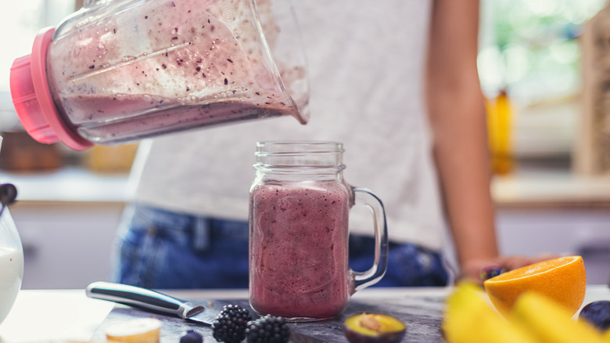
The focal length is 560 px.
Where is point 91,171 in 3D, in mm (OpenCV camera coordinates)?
(-801, 1, 2090)

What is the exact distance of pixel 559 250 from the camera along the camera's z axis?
1.61 meters

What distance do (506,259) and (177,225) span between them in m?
0.51

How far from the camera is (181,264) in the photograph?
92 centimetres

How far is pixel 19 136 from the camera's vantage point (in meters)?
1.99

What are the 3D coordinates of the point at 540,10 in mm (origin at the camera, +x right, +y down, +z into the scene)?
(1033, -704, 2436)

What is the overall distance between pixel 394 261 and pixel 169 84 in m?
0.50

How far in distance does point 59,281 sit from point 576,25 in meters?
2.21

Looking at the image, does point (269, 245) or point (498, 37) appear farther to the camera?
point (498, 37)

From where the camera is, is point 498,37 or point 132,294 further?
point 498,37

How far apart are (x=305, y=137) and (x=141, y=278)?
359 mm

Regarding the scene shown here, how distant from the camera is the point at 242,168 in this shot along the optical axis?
0.92 metres

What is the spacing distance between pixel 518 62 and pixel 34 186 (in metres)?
1.99

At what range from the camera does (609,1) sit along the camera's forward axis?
6.40ft

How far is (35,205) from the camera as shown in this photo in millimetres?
1464

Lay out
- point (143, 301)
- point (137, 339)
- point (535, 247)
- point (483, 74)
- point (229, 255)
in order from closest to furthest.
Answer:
point (137, 339) < point (143, 301) < point (229, 255) < point (535, 247) < point (483, 74)

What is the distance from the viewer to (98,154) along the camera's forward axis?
6.68 ft

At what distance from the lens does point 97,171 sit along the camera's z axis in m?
2.06

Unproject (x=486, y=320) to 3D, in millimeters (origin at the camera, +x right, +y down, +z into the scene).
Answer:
(115, 94, 353)

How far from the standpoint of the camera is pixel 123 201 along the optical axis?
147 centimetres

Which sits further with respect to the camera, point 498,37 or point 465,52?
point 498,37

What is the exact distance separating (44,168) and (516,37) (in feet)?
6.54

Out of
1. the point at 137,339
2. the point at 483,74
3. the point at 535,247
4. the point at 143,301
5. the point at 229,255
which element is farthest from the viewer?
the point at 483,74
